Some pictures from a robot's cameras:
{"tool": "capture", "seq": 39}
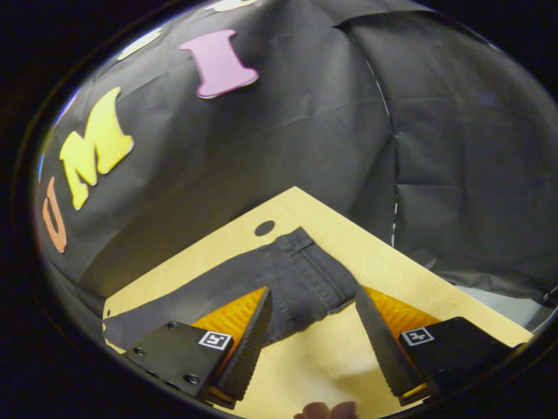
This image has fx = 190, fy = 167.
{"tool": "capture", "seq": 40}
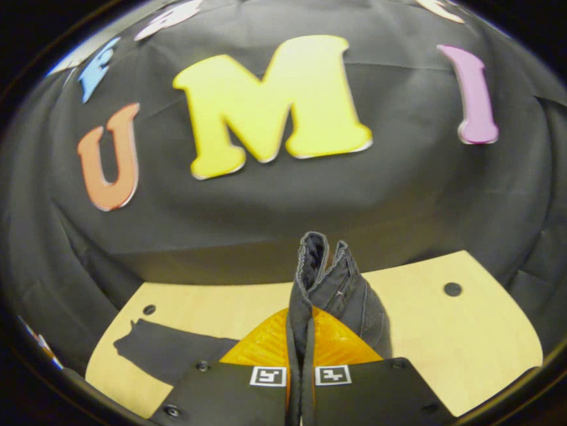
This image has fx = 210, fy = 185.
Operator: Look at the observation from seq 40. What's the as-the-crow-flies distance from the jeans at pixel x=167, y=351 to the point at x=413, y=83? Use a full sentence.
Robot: Going straight from the jeans at pixel x=167, y=351 to the point at x=413, y=83 covers 85.3 cm.
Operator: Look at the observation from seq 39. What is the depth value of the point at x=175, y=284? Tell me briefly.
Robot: The point at x=175, y=284 is at a depth of 34.0 cm.
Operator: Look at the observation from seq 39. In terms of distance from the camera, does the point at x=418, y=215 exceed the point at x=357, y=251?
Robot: Yes.
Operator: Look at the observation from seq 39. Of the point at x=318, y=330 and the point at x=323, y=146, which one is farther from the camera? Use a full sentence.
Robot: Depth comparison of the point at x=323, y=146 and the point at x=318, y=330: the farther is the point at x=323, y=146.
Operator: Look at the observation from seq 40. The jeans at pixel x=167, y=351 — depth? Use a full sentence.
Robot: Along the camera's viewing axis, the jeans at pixel x=167, y=351 are 31.8 cm out.
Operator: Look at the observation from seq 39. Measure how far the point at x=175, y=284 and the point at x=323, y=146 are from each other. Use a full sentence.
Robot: Measured point to point, the point at x=175, y=284 and the point at x=323, y=146 are 54.8 cm apart.
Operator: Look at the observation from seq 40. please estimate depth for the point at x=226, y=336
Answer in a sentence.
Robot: The distance from the camera to the point at x=226, y=336 comes out to 37.7 cm.
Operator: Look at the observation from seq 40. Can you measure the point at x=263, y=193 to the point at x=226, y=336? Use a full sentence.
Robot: The vector from the point at x=263, y=193 to the point at x=226, y=336 has a length of 36.6 cm.
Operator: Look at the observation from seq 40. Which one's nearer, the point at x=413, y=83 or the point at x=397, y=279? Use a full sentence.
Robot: Looking at the point at x=413, y=83 and the point at x=397, y=279, the camera sits closer to the point at x=413, y=83.
